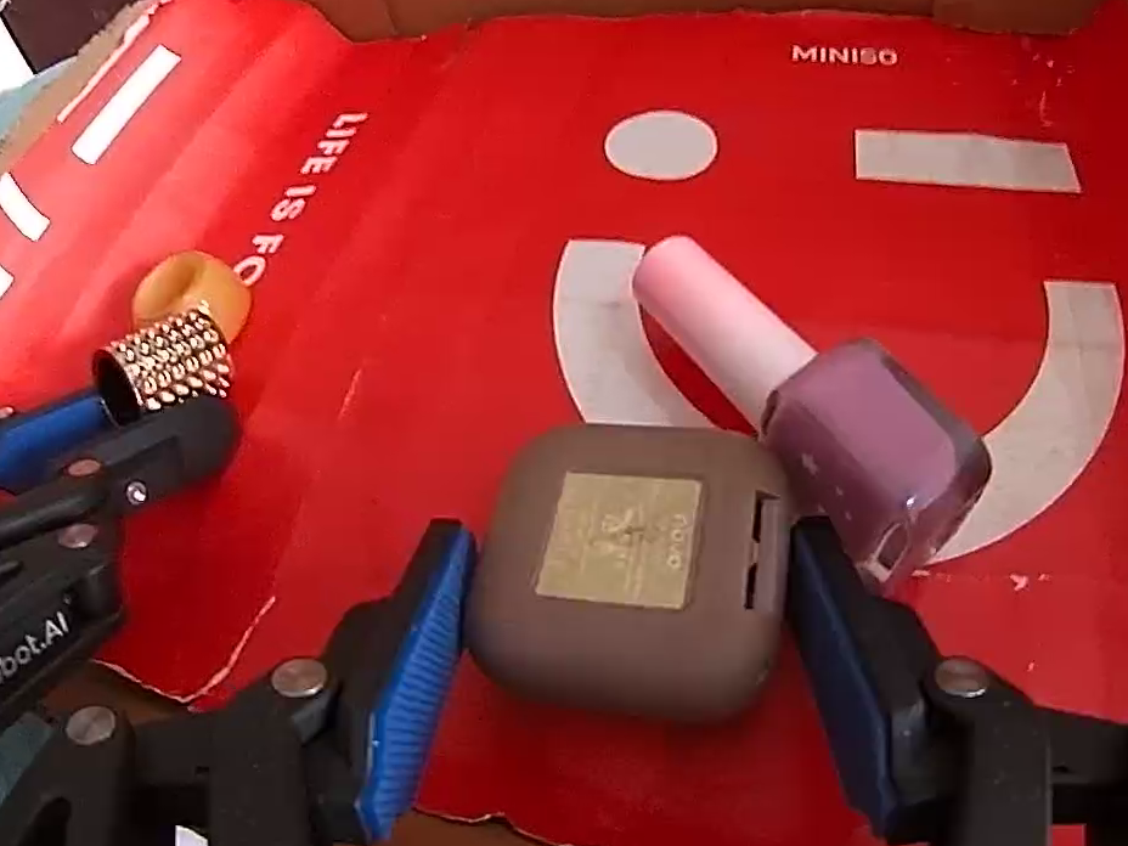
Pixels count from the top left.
More than 2 cm wide: is that true of the taupe square compact at <631, 568>? Yes or no? -> Yes
Guess how far the purple nail polish bottle at <818, 409> is from the lens. (in cm) Digits only. -> 11.2
